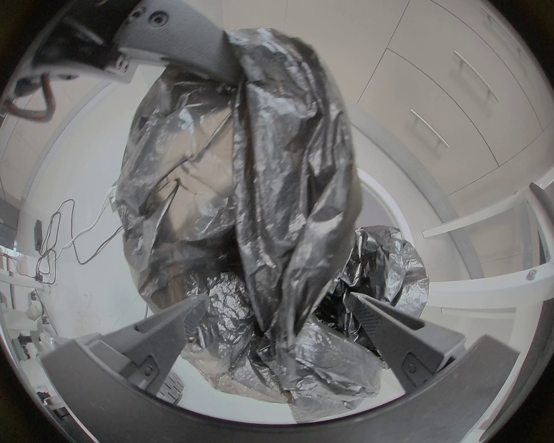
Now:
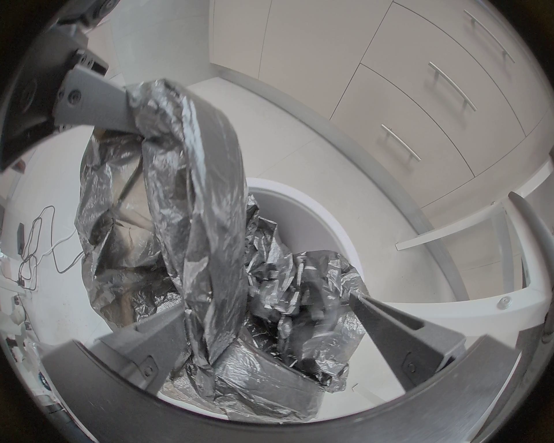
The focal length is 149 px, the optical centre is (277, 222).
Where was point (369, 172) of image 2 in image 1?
[396, 158]
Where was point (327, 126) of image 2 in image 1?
[353, 110]
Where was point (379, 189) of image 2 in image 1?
[406, 175]
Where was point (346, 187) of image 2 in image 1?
[375, 172]
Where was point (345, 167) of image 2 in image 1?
[372, 152]
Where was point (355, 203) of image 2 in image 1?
[384, 188]
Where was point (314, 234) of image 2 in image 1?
[367, 212]
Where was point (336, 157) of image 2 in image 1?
[363, 142]
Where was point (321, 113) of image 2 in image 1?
[348, 97]
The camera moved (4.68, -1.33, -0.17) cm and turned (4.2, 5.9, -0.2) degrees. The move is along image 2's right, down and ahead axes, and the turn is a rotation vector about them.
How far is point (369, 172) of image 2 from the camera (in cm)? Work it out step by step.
In image 1: (396, 158)
Lens distortion: too large to triangulate
Estimated depth ~ 53.4 cm
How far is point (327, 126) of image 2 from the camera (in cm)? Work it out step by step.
In image 1: (353, 110)
Lens distortion: too large to triangulate
Estimated depth ~ 52.0 cm
